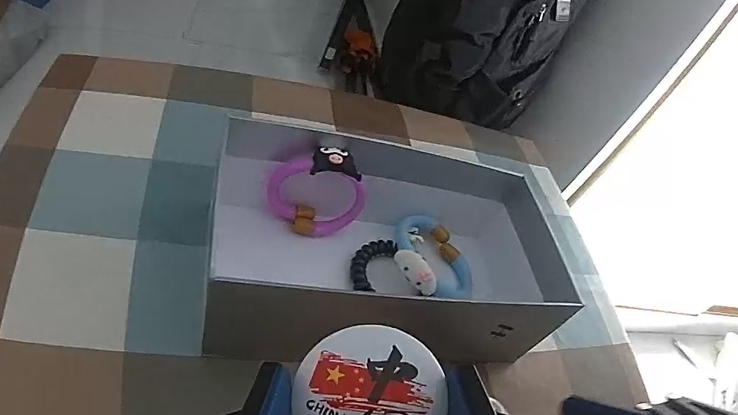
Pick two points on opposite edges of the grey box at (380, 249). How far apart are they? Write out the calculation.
True span: about 19.3 cm
Opposite edges: (212, 236), (565, 264)
Span in pixels = sqrt((565 - 212)^2 + (264 - 236)^2) = 354 px
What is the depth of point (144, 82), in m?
0.29
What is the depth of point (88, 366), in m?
0.17
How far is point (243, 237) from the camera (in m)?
0.24
